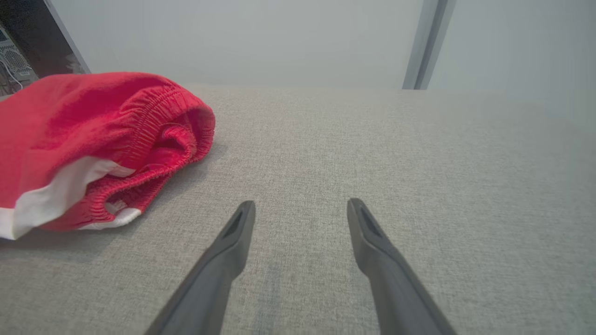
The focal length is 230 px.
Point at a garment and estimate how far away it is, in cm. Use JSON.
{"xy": [102, 131], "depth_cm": 13.0}
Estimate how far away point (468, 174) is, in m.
0.188
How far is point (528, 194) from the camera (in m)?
0.171
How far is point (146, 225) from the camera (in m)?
0.155
